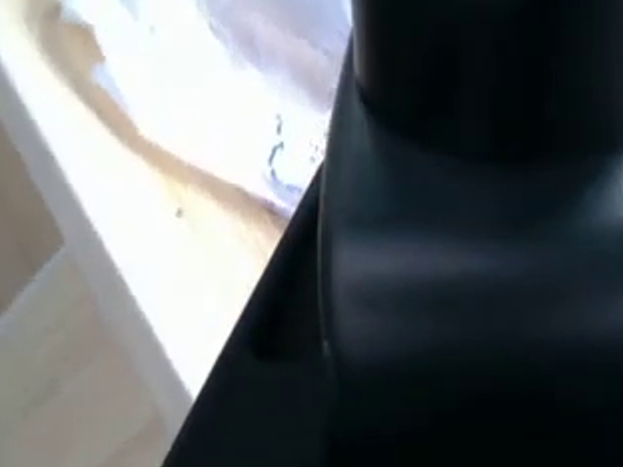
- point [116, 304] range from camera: 12.0 inches
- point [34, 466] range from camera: 13.8 inches
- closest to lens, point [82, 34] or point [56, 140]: Point [56, 140]
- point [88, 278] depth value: 12.3 inches
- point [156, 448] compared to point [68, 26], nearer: Point [156, 448]
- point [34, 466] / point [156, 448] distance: 3.4 inches
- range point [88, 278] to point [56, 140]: 2.7 inches
